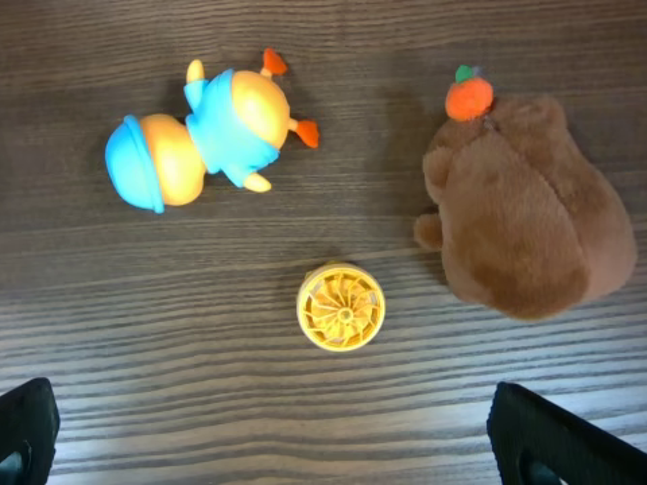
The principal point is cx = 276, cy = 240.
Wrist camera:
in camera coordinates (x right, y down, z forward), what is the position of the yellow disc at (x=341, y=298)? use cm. (3.7, 3.3, 25.1)
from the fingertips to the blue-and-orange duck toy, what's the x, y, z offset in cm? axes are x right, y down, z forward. (-2.4, -8.6, 13.1)
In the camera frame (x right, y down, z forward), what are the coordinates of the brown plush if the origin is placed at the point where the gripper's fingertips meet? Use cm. (11.0, -3.9, 9.4)
